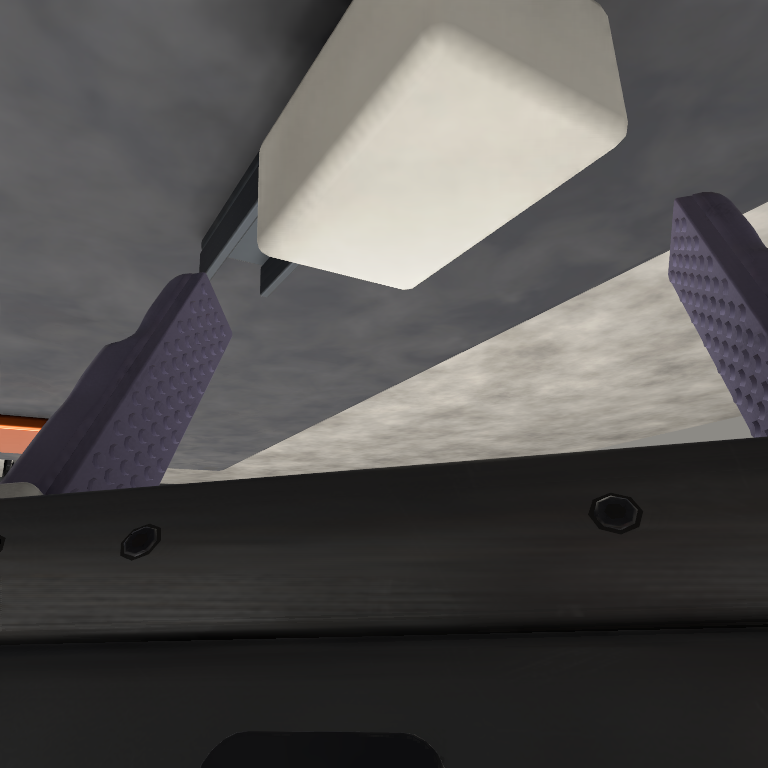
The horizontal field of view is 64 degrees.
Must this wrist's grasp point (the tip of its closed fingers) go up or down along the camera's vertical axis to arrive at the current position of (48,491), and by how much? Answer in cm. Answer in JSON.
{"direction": "down", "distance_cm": 4.5}

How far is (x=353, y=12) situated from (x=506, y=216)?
0.178ft

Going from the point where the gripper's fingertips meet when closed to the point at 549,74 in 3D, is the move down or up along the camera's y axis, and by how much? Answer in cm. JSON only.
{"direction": "up", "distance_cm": 2.8}

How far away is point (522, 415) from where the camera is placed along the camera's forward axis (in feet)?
12.607

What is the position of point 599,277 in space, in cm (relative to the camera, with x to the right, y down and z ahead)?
(10.6, -5.2, 30.1)

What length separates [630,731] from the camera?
0.043 meters

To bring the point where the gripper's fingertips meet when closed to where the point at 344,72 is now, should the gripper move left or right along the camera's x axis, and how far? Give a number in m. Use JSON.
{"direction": "left", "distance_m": 0.019}

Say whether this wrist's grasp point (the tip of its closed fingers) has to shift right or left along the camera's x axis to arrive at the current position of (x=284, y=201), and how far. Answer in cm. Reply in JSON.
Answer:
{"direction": "left", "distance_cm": 3.4}

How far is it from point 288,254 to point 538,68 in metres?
0.076

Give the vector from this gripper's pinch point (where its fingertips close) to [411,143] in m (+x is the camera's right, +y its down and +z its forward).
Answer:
(-0.006, -0.020, -0.031)

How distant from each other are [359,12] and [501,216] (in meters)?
0.053

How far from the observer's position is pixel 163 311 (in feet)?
0.462

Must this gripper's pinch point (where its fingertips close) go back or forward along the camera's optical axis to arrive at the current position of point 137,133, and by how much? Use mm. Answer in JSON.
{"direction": "forward", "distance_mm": 42}

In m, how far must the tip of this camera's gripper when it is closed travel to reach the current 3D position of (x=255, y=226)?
0.109

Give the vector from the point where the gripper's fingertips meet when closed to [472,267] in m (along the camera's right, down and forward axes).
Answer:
(0.030, -0.027, 0.135)

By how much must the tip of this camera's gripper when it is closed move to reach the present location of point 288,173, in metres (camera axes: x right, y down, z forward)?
(-0.033, -0.022, -0.006)

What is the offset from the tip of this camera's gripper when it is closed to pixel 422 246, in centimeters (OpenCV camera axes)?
(-0.1, -0.8, 0.7)

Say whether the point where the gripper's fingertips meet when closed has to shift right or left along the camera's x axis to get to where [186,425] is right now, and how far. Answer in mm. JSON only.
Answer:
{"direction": "left", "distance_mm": 55}

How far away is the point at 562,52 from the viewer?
0.114 m

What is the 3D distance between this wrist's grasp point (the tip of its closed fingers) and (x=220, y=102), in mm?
87
